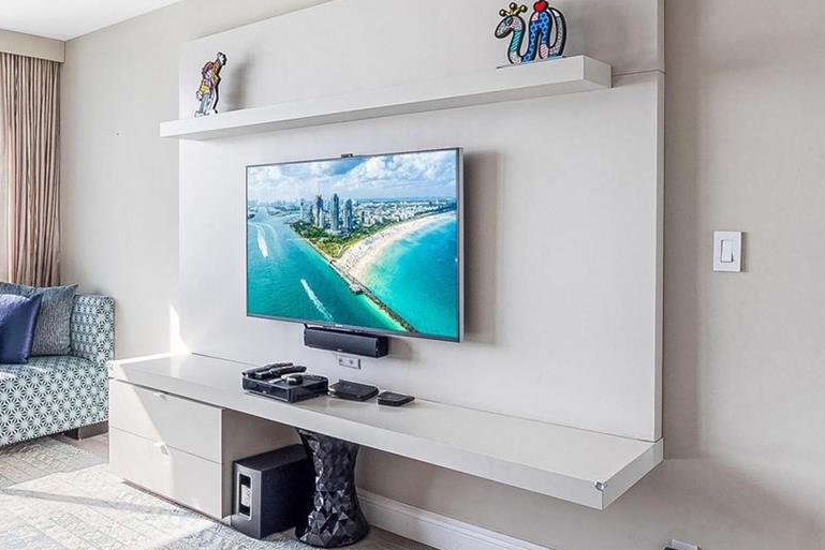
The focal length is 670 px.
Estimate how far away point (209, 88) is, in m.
3.118
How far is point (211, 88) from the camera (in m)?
3.118
